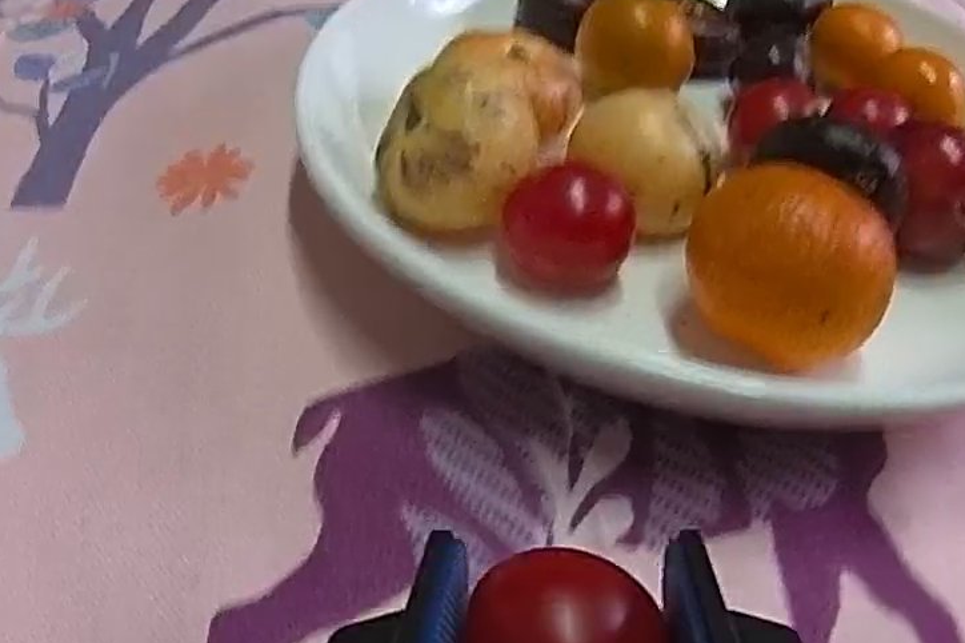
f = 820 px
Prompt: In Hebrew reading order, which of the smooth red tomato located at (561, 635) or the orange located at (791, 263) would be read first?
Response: The orange

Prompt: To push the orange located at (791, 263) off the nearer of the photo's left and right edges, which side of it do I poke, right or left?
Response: Left

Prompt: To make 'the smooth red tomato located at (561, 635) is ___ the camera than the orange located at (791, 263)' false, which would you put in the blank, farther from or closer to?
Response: Farther from

